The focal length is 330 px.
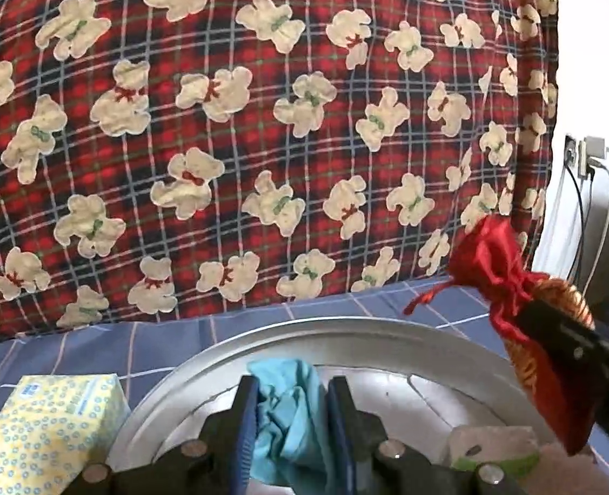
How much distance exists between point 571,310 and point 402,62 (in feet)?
1.194

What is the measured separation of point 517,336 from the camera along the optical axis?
0.415 ft

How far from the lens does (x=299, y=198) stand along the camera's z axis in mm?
378

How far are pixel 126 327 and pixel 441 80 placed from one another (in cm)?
50.1

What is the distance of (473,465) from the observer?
0.357 feet

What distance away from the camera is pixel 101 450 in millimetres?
139

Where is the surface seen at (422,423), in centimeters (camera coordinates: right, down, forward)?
(9.2, 13.0, 21.4)

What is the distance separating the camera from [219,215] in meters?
0.343

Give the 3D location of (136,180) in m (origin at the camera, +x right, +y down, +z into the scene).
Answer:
(-0.162, -0.071, 0.290)

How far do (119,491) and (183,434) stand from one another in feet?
0.477

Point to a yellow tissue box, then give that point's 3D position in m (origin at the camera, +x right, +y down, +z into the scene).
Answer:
(42, 447), at (-0.149, 0.104, 0.115)

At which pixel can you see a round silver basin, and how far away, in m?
(356, 337), 0.255 m

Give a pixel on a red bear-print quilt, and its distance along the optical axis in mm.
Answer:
(194, 124), 295 mm

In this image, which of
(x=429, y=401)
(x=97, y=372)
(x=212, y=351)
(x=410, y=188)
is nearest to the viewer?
(x=212, y=351)

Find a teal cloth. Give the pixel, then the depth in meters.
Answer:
(288, 431), 0.099 meters

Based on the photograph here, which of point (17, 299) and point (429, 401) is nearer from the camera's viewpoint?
point (429, 401)

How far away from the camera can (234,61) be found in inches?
11.36

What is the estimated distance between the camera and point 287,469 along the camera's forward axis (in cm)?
9.5

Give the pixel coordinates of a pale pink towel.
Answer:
[572, 480]

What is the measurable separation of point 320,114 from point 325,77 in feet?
0.148

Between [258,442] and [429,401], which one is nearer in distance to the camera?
[258,442]

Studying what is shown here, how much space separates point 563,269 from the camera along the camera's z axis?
66.6cm

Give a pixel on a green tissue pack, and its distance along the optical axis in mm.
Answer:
[491, 447], 116 mm
